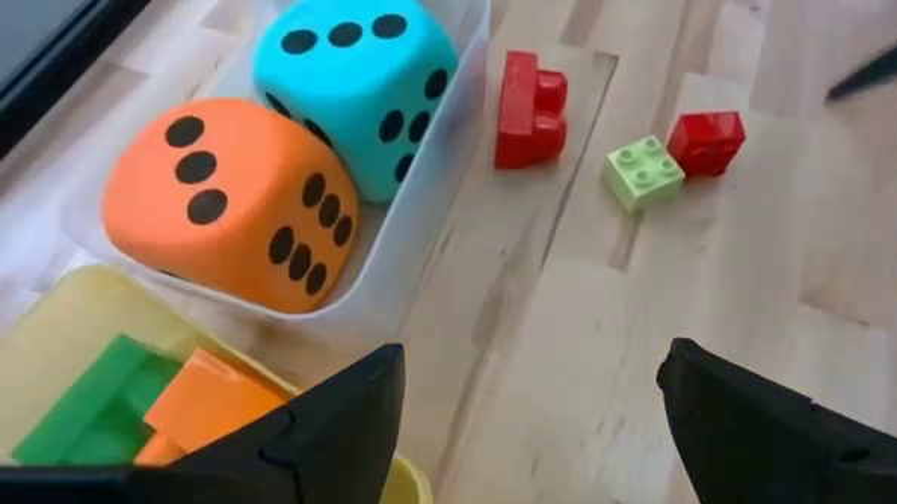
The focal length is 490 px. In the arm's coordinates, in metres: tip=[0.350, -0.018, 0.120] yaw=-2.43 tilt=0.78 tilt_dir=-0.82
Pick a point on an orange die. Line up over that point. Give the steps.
Orange die: pixel (236, 204)
Going straight down, the gripper lands at: (523, 435)
Error right in the picture: about -0.113 m
Error up in the picture: about 0.079 m
Picture right, in the arm's axes = (cos(yaw), sin(yaw)) = (cos(-2.43), sin(-2.43)) = (-0.757, -0.653)
Picture up, in the arm's axes = (-sin(yaw), cos(yaw)) = (0.653, -0.757)
Move = error right * picture right + error up * picture up = -0.113 * (-0.757, -0.653) + 0.079 * (0.653, -0.757) = (0.137, 0.014) m
New position = tip + move = (0.350, -0.018) + (0.137, 0.014) = (0.487, -0.004) m
Distance to move = sqrt(0.137^2 + 0.014^2) = 0.138 m
Lined up before the move (within 0.02 m)? 0.138 >= 0.02, so no
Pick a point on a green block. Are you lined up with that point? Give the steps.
Green block: pixel (644, 169)
Going straight down, the gripper lands at: (523, 435)
Error right in the picture: about 0.069 m
Error up in the picture: about 0.135 m
Picture right, in the arm's axes = (cos(yaw), sin(yaw)) = (cos(-2.43), sin(-2.43)) = (-0.757, -0.653)
Picture up, in the arm's axes = (-sin(yaw), cos(yaw)) = (0.653, -0.757)
Move = error right * picture right + error up * picture up = 0.069 * (-0.757, -0.653) + 0.135 * (0.653, -0.757) = (0.036, -0.147) m
New position = tip + move = (0.350, -0.018) + (0.036, -0.147) = (0.386, -0.165) m
Distance to move = sqrt(0.036^2 + (-0.147)^2) = 0.151 m
Lined up (within 0.02 m)? 0.151 >= 0.02, so no
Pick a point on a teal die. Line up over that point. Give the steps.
Teal die: pixel (352, 68)
Going straight down, the gripper lands at: (523, 435)
Error right in the picture: about -0.073 m
Error up in the picture: about 0.149 m
Picture right, in the arm's axes = (cos(yaw), sin(yaw)) = (cos(-2.43), sin(-2.43)) = (-0.757, -0.653)
Picture up, in the arm's axes = (-sin(yaw), cos(yaw)) = (0.653, -0.757)
Move = error right * picture right + error up * picture up = -0.073 * (-0.757, -0.653) + 0.149 * (0.653, -0.757) = (0.153, -0.065) m
New position = tip + move = (0.350, -0.018) + (0.153, -0.065) = (0.503, -0.083) m
Distance to move = sqrt(0.153^2 + (-0.065)^2) = 0.166 m
Lined up before the move (within 0.02 m)? 0.166 >= 0.02, so no
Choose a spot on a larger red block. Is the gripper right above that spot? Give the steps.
Larger red block: pixel (527, 110)
Going straight down, the gripper lands at: (523, 435)
Error right in the picture: about 0.007 m
Error up in the picture: about 0.171 m
Picture right, in the arm's axes = (cos(yaw), sin(yaw)) = (cos(-2.43), sin(-2.43)) = (-0.757, -0.653)
Picture up, in the arm's axes = (-sin(yaw), cos(yaw)) = (0.653, -0.757)
Move = error right * picture right + error up * picture up = 0.007 * (-0.757, -0.653) + 0.171 * (0.653, -0.757) = (0.106, -0.134) m
New position = tip + move = (0.350, -0.018) + (0.106, -0.134) = (0.456, -0.152) m
Distance to move = sqrt(0.106^2 + (-0.134)^2) = 0.171 m
Lined up (within 0.02 m)? 0.171 >= 0.02, so no
